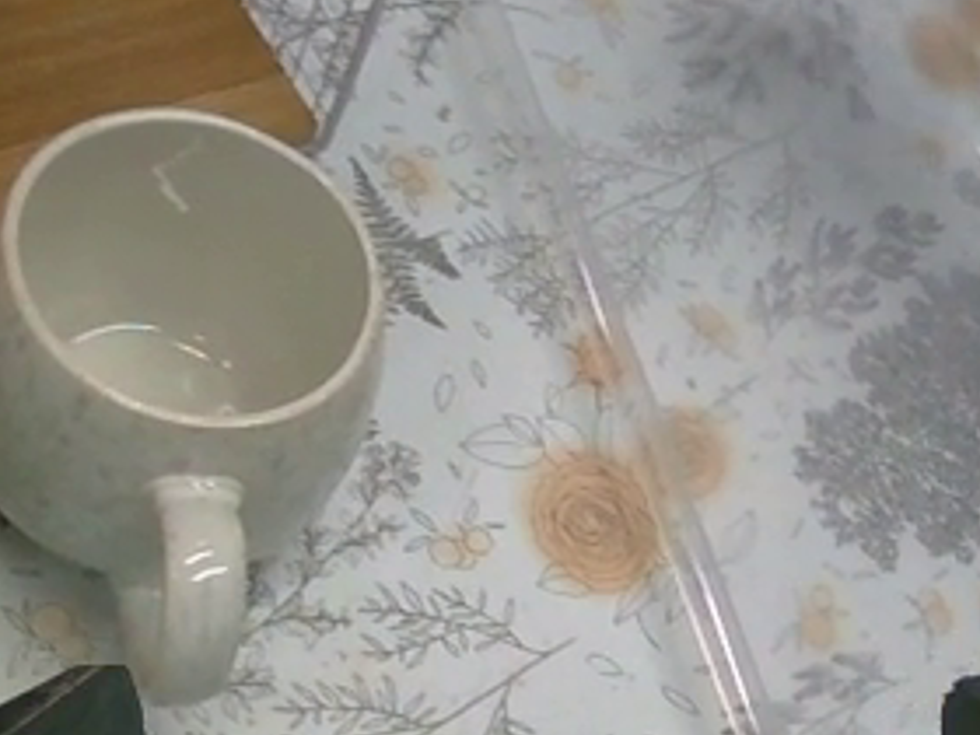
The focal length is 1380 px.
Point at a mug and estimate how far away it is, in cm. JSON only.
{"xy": [169, 295], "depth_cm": 35.0}
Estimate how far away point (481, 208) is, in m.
0.43
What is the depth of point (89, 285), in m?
0.33
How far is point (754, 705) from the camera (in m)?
0.40
